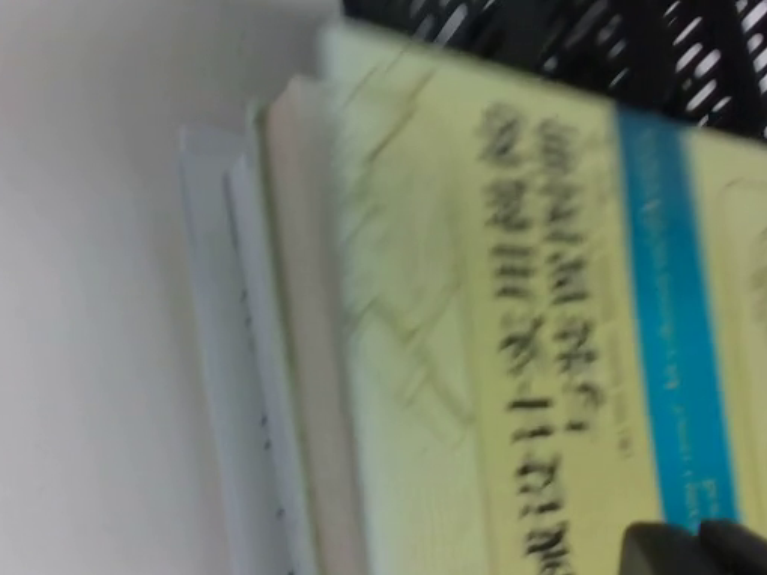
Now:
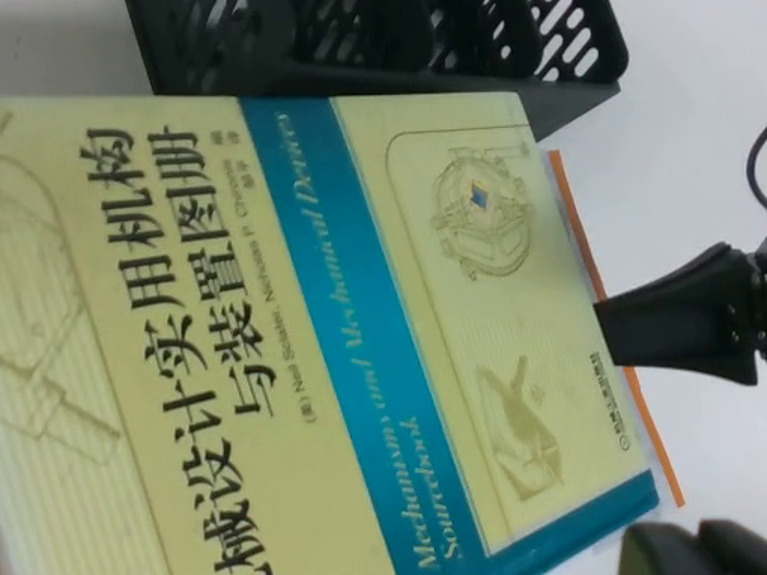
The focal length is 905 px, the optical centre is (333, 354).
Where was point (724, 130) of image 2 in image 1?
out of view
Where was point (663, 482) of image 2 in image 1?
out of view
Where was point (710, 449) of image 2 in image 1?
out of view
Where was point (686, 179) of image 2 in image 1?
out of view
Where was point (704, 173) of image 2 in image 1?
out of view
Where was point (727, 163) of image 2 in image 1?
out of view
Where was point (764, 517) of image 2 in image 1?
out of view
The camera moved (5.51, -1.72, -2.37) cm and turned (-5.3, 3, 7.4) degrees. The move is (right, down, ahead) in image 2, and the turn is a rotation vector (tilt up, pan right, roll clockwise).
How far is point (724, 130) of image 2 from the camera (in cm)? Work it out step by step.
In image 1: out of view, so can't triangulate
Depth ≈ 80.2 cm
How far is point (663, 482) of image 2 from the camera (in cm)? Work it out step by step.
In image 1: out of view, so can't triangulate
Depth ≈ 61.5 cm
